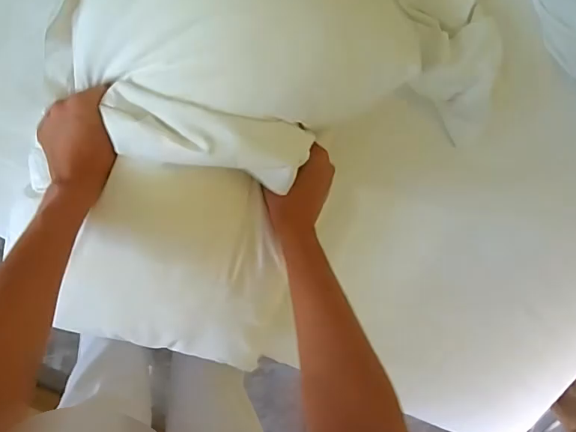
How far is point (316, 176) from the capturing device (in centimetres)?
53.9

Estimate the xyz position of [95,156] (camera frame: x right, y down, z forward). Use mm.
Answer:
(-196, -63, 441)

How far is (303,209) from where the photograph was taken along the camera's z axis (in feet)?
1.69

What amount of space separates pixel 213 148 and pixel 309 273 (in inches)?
6.42

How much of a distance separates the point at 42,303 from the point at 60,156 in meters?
0.17

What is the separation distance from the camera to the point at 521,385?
1.18 meters

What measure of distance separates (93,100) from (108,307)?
25.8 centimetres

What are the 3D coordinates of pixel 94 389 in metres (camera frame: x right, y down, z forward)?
(-0.286, 0.267, 0.618)

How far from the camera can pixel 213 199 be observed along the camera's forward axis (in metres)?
0.50

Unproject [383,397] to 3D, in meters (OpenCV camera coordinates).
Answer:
(0.091, 0.155, 0.377)

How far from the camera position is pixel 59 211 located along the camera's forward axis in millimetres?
401

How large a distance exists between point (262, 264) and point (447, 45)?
0.39 metres

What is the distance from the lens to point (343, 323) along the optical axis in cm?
44.1

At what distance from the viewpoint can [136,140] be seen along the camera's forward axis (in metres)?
0.44

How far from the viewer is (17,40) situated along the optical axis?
0.46m

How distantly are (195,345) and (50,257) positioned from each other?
273 millimetres

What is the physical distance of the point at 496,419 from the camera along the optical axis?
1.22m
